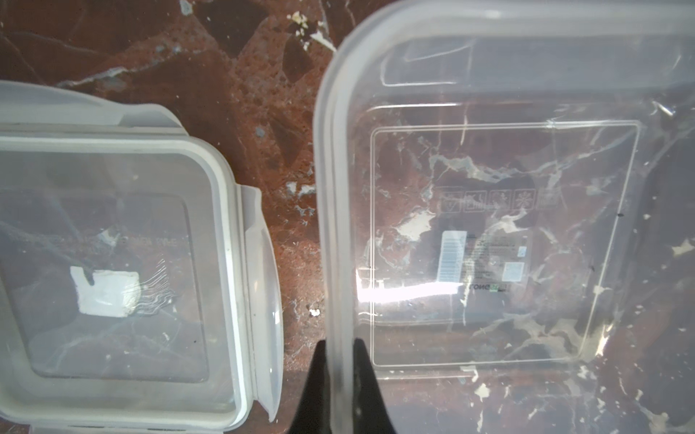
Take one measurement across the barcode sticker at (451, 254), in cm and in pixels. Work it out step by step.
True span ≈ 2.9 cm
Edge pixels: (448, 281), (454, 230)
Apparent span = sqrt((454 - 448)^2 + (281 - 230)^2) = 51 px
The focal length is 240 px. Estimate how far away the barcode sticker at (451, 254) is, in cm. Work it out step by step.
Distance from the camera = focal length * true span / apparent span = 240 * 2.9 / 51 = 13.6 cm
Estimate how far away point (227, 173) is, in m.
0.12
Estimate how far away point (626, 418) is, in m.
0.17
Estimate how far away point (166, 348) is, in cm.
15.6
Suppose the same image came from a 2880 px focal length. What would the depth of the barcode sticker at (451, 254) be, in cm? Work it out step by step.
Distance from the camera = focal length * true span / apparent span = 2880 * 2.9 / 51 = 163.8 cm
